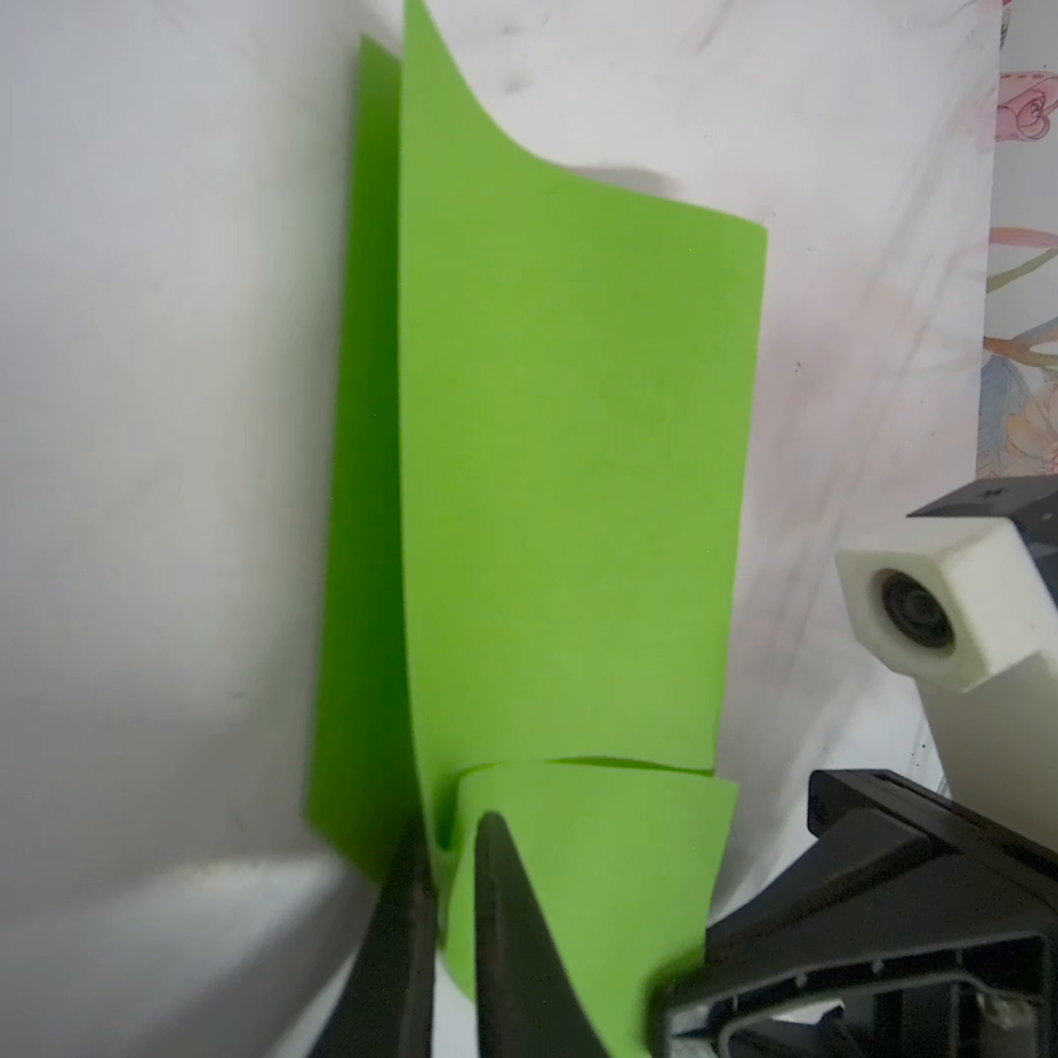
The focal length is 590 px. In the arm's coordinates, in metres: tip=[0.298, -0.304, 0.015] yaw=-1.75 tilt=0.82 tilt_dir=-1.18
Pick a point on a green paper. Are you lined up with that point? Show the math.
Green paper: at (615, 831)
Spot straight below the gripper: (448, 855)
Gap right in the picture ~ 0.044 m
Gap up in the picture ~ -0.012 m, ignoring height (the point only appears above the landing spot because of the viewpoint)
Picture right, in the arm's axes = (cos(yaw), sin(yaw)) = (cos(-1.75), sin(-1.75)) = (-0.178, -0.984)
Picture up, in the arm's axes = (-sin(yaw), cos(yaw)) = (0.984, -0.178)
Move = gap right * picture right + gap up * picture up = 0.044 * (-0.178, -0.984) + (-0.012) * (0.984, -0.178) = (-0.020, -0.041) m
Goal = tip + move = (0.298, -0.304) + (-0.020, -0.041) = (0.278, -0.345) m
Distance to move = sqrt((-0.020)**2 + (-0.041)**2) = 0.046 m
Lined up (within 0.02 m)? 0.046 >= 0.02, so no
